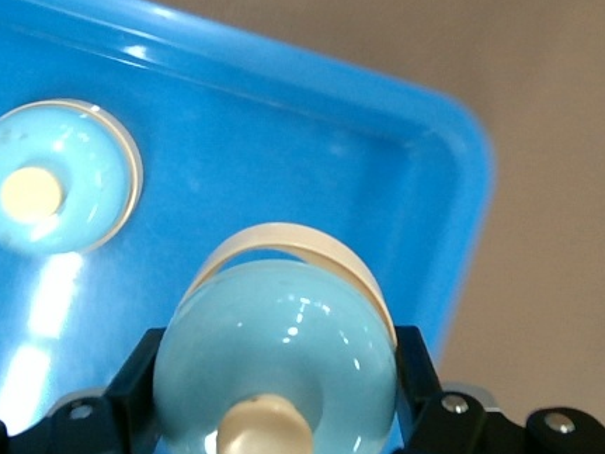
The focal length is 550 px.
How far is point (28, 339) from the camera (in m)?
0.236
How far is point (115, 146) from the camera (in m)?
0.209
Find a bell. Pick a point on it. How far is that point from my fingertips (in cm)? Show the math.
Where the fingertips would meet: pixel (281, 349), depth ≈ 16.4 cm
Bell: pixel (275, 380), depth ≈ 11.2 cm
Forward = object depth − fingertip depth = 11.2 − 16.4 = -5.2 cm
Right of the fingertips ≈ 0.2 cm
Down from the fingertips ≈ -1.2 cm
Distance = √(forward² + right² + down²) = √((-5.2)² + 0.2² + (-1.2)²) = 5.3 cm
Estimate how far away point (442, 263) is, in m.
0.231
